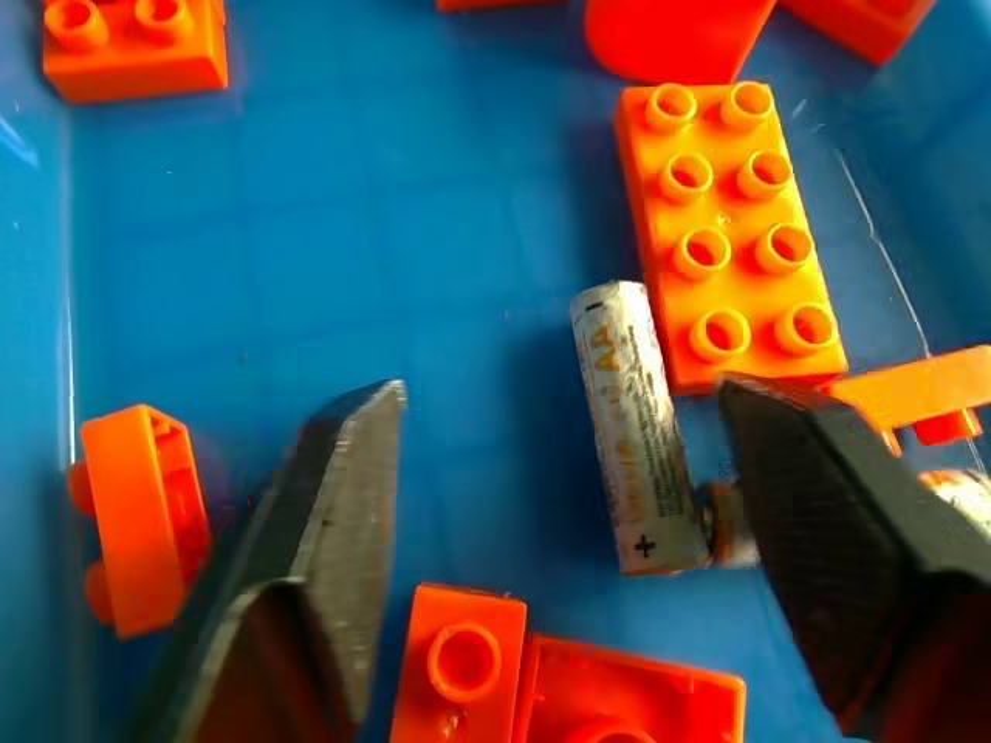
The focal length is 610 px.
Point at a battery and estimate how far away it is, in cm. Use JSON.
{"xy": [655, 519], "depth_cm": 9.4}
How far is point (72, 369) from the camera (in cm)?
10.7
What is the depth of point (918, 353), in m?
0.119
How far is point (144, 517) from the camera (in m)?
0.086
